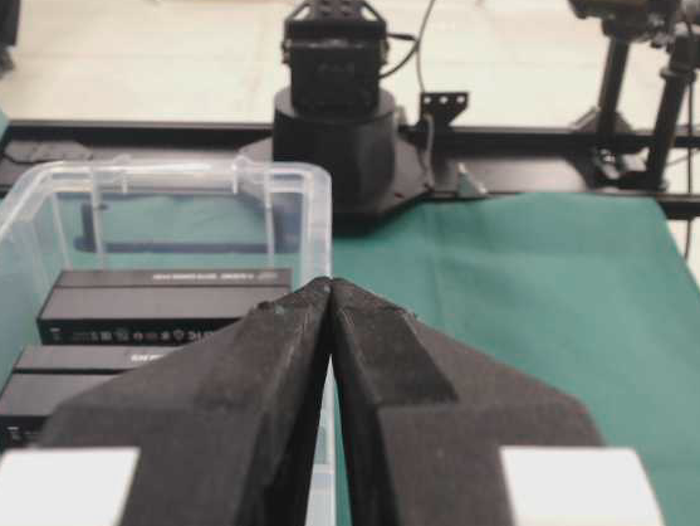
In camera coordinates, pixel [73, 253] has a depth of 50cm.
Seen from the camera, of pixel [314, 107] and pixel [527, 48] the further one is pixel [527, 48].
For pixel [152, 100] versus pixel [542, 174], closer to the camera is pixel [542, 174].
Measured point to point, pixel [542, 174] and pixel [527, 48] are 292cm apart.
In this image, the depth of pixel [685, 181] is roughly 87cm.
